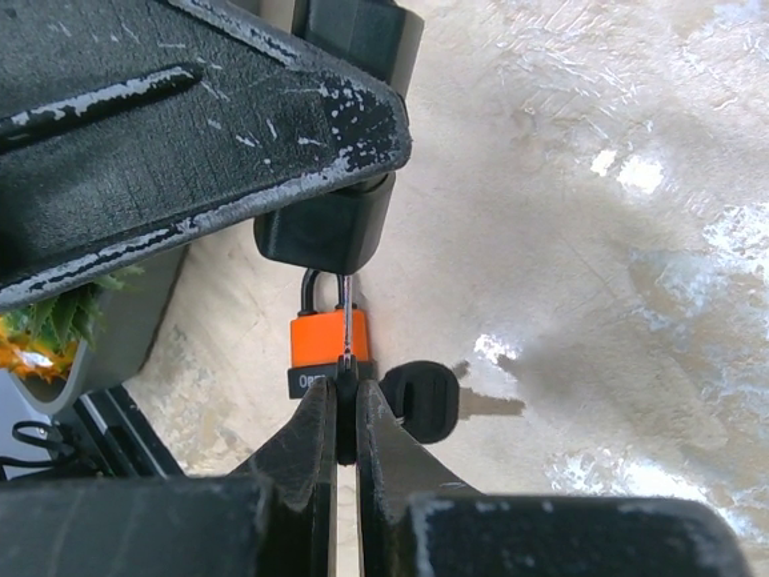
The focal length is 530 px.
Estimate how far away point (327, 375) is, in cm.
25.0
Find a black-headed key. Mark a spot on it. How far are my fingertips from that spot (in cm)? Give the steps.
Where the fingertips would meet: at (348, 391), depth ≈ 14.9 cm
Black-headed key: at (420, 400), depth ≈ 17.4 cm
Ahead = object depth - fingertip depth = 17.4 - 14.9 = 2.5 cm
Right of the fingertips ≈ 2.4 cm
Down from the fingertips ≈ 0.6 cm
Straight-line distance = √(ahead² + right² + down²) = √(2.5² + 2.4² + 0.6²) = 3.5 cm
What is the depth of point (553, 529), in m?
0.032
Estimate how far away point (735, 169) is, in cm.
17.0
